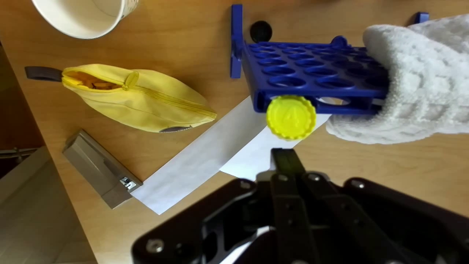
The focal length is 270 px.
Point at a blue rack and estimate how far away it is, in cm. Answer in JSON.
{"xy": [311, 81], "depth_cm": 19.5}
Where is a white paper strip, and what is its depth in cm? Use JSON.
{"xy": [205, 157], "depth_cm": 47.2}
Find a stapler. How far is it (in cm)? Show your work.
Pixel: (100, 166)
Opposite edges: (67, 141), (129, 198)
Apparent size = sqrt((129 - 67)^2 + (198 - 141)^2) = 84 px
True size: about 13.4 cm
Depth = focal length * true size / apparent size = 270 * 13.4 / 84 = 43.1 cm
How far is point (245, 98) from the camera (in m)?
0.426
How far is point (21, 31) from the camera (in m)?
0.370
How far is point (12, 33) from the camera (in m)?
0.371
